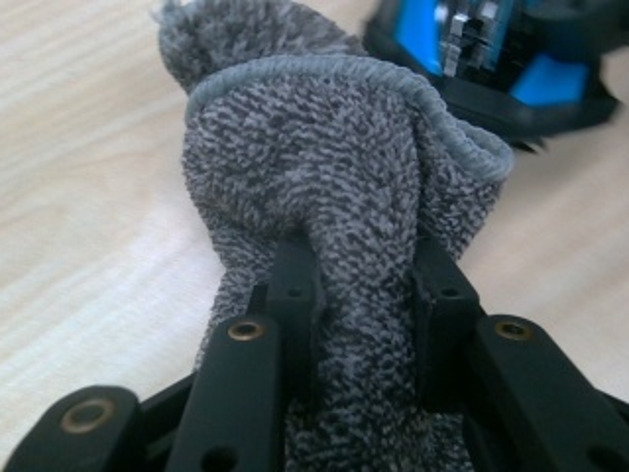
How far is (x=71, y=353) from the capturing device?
120 mm

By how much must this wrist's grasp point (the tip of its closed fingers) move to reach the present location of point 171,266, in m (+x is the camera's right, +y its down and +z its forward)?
(-0.053, 0.003, 0.014)

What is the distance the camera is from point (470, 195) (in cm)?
8.7

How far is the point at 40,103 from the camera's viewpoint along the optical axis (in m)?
0.137

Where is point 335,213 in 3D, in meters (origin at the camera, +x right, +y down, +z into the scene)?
(0.004, -0.004, 0.076)

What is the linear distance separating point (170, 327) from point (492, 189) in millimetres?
93

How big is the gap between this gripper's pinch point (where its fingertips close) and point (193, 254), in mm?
49

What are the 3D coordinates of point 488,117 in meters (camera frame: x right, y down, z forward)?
(0.044, -0.030, 0.107)

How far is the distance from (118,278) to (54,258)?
2.1 centimetres

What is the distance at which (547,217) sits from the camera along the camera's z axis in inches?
5.30

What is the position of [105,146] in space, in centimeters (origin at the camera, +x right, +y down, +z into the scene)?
(-6.7, -2.9, 13.5)

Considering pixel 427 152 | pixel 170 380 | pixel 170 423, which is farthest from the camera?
pixel 170 380

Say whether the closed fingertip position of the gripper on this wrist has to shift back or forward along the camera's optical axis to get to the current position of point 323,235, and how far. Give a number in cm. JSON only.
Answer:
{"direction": "back", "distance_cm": 3.6}

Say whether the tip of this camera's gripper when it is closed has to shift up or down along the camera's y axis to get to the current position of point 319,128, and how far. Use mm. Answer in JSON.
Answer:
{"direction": "up", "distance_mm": 26}

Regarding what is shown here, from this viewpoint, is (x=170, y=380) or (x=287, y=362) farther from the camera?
(x=170, y=380)

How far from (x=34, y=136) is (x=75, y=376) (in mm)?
77

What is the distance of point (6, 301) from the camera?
12.2cm

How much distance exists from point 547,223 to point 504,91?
47 mm

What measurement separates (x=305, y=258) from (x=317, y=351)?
0.016m

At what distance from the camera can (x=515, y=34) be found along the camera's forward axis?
0.113m

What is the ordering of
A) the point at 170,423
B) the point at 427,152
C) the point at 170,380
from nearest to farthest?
the point at 170,423 < the point at 427,152 < the point at 170,380

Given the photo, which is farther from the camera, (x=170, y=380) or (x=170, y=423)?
(x=170, y=380)

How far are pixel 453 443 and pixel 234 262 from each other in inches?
2.21

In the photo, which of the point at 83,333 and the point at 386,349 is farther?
the point at 83,333

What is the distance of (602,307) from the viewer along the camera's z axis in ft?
0.421

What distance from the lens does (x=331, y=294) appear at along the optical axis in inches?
2.93

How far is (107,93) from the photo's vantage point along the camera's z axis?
139mm
